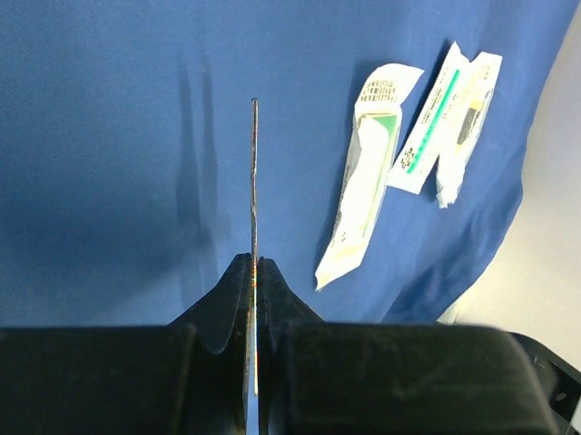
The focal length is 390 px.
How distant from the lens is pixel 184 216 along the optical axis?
14.0 centimetres

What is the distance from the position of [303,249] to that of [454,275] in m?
0.290

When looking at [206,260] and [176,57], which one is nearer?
[176,57]

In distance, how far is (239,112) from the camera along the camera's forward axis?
0.140 meters

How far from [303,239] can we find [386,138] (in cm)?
7.4

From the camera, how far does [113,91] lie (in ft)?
0.335

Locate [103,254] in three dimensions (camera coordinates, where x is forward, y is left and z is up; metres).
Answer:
(0.120, 0.059, -0.012)

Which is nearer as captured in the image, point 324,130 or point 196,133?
point 196,133

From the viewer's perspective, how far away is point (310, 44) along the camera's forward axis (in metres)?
0.154

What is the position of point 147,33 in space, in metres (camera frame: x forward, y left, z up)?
(0.103, 0.039, 0.050)

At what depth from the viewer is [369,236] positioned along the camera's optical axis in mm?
260

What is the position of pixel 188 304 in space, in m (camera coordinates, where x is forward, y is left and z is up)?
(0.159, 0.042, -0.036)

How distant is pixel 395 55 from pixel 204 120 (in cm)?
12.3

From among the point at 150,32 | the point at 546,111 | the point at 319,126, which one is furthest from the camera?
the point at 546,111

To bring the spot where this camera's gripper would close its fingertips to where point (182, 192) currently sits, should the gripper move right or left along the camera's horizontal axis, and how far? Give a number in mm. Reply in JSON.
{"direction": "left", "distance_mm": 23}

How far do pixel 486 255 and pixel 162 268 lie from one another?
437 millimetres

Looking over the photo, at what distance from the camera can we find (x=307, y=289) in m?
0.235

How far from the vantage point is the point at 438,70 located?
0.252 meters

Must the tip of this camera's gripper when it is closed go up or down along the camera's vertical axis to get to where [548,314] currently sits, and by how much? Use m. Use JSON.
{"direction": "down", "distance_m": 0.128}

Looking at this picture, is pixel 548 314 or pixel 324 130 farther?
pixel 548 314

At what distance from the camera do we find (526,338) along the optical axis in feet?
1.130

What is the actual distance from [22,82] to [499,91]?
1.246 feet

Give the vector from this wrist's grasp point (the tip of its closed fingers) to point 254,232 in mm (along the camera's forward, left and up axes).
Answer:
(15, 0, 13)

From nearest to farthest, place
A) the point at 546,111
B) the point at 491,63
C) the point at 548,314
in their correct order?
the point at 491,63 → the point at 546,111 → the point at 548,314

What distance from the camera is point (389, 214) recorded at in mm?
283

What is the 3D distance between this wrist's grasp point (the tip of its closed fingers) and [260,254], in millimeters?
36

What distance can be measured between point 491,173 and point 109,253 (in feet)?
1.447
